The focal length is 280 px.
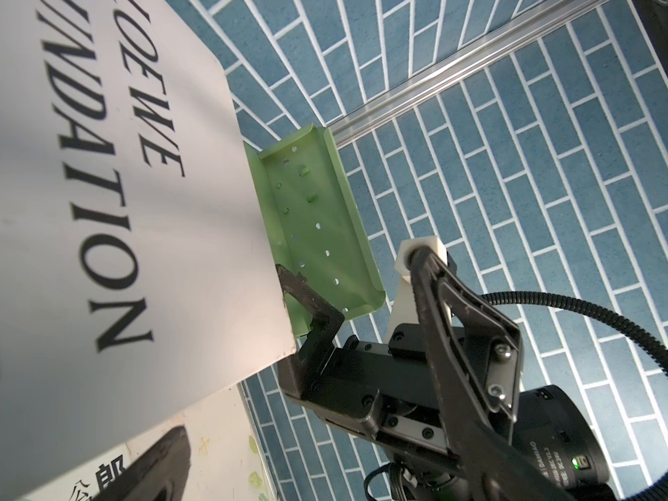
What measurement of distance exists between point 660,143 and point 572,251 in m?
0.182

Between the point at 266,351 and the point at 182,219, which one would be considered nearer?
the point at 182,219

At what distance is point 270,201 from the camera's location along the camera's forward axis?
1.019ft

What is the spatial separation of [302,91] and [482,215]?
358 mm

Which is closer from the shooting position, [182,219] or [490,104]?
[182,219]

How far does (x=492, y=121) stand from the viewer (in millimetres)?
511

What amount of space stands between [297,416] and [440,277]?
1.963 feet

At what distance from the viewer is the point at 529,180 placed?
1.616 feet

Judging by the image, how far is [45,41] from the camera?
0.280 feet

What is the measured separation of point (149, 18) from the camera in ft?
0.442

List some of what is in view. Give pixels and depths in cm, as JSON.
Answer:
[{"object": "LOEWE book", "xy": [87, 195], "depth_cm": 7.9}]

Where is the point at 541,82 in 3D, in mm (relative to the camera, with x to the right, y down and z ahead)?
(340, -254, 496)

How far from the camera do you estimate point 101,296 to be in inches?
2.77

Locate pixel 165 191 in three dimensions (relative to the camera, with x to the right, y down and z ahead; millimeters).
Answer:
(-65, -21, 109)

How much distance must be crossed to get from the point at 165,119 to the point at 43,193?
0.066 metres

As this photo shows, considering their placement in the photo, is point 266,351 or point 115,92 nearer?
point 115,92

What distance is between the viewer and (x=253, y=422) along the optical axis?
59.3 cm

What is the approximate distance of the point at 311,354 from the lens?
0.560 feet
